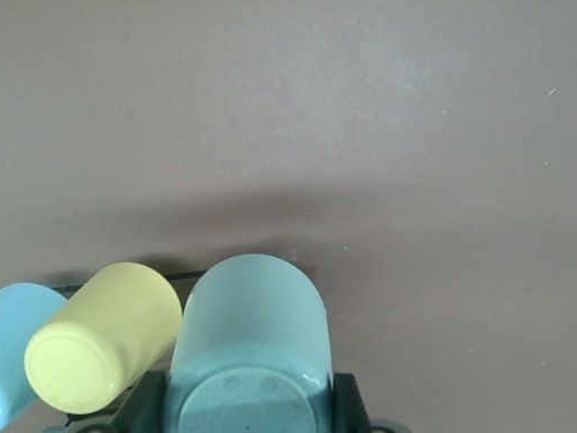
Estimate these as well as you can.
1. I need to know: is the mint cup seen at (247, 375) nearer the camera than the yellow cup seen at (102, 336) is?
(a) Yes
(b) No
a
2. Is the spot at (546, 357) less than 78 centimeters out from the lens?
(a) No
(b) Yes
b
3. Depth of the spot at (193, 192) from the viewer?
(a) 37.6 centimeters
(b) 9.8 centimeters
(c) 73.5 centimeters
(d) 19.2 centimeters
a
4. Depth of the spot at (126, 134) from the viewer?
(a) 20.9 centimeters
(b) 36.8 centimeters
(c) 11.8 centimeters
b
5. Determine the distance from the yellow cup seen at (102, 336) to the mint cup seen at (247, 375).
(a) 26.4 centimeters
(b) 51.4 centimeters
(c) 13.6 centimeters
c
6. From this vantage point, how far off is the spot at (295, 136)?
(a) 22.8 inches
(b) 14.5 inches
b
